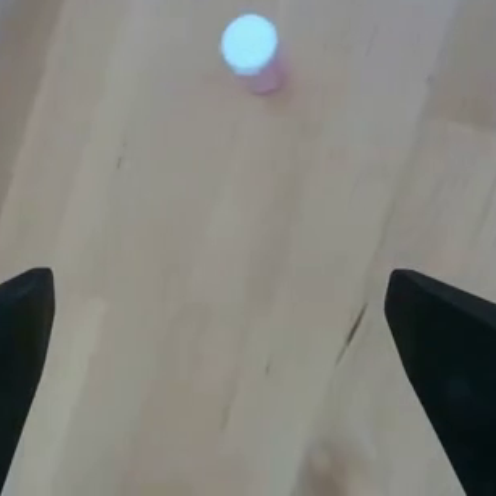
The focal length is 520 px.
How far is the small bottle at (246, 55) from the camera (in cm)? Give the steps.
Physical size: about 2.6 cm
Edge pixels: (224, 59), (278, 51)
Apparent size = sqrt((278 - 224)^2 + (59 - 51)^2) = 55 px
Depth = focal length * physical size / apparent size = 520 * 2.6 / 55 = 24.6 cm
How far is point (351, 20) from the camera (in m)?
0.295
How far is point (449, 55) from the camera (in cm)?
27.9
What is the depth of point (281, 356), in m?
0.301
